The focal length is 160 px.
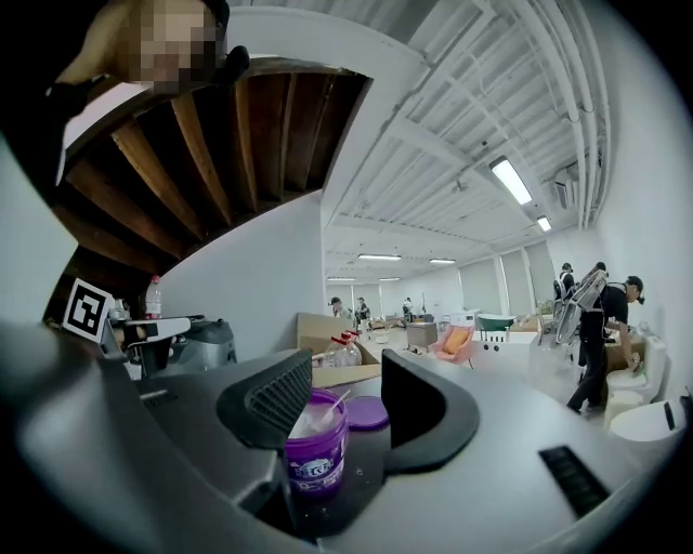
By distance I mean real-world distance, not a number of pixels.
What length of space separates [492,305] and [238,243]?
6156 mm

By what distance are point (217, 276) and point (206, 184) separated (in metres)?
0.805

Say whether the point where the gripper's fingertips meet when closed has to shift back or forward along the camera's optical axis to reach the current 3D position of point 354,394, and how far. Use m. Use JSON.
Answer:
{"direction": "forward", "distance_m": 0.416}

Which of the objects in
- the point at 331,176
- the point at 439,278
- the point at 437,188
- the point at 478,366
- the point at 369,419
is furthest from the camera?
the point at 439,278

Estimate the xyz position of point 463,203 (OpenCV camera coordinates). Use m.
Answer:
(1.905, -1.111, 2.226)

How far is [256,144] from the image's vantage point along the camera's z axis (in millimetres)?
845

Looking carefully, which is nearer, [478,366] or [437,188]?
[437,188]

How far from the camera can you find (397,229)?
2955mm

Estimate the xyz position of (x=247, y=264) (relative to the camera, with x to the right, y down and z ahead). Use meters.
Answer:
(-0.912, -0.068, 1.362)

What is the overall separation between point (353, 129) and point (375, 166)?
2.319ft

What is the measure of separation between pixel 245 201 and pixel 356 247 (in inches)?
116.48

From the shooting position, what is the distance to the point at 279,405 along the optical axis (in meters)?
0.062

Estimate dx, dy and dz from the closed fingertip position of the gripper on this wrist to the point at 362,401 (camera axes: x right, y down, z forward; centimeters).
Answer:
(5.7, 37.6, 34.8)

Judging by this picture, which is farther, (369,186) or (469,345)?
(469,345)

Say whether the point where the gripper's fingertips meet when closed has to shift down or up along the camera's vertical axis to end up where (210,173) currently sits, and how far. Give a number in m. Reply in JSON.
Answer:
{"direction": "up", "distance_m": 0.669}

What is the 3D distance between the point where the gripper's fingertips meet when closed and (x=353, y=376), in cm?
86.8

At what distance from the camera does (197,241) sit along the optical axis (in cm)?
113.5

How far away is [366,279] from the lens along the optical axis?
543.1cm

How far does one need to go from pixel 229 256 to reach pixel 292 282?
0.643 m

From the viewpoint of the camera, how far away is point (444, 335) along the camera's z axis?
9.583 ft

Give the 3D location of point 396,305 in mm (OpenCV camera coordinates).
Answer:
(1775, 1206, 5640)

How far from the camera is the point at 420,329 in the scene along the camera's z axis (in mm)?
4104

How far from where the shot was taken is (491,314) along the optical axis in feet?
13.156

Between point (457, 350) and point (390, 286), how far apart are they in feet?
10.881

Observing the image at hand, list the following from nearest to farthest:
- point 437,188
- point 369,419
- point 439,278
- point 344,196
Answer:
1. point 369,419
2. point 344,196
3. point 437,188
4. point 439,278

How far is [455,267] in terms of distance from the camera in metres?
4.818

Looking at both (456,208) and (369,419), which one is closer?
(369,419)
